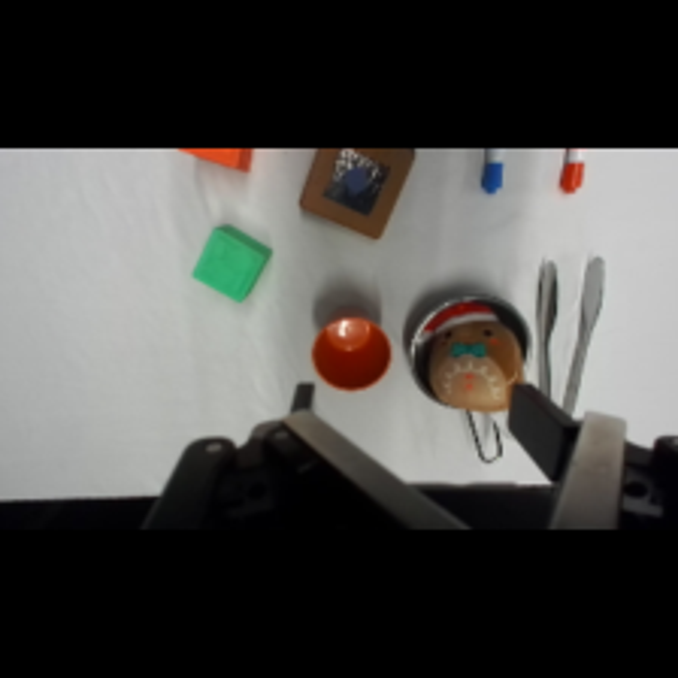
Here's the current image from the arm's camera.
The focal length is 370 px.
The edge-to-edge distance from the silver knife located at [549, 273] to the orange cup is 7.5 inches.
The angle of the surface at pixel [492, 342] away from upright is 46°.
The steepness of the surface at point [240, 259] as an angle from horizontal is 2°.
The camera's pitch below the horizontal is 71°.
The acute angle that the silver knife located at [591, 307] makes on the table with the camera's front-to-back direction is 0°.
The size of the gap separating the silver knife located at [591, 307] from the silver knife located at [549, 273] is 0.9 inches.
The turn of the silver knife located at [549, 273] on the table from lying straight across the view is 82°.
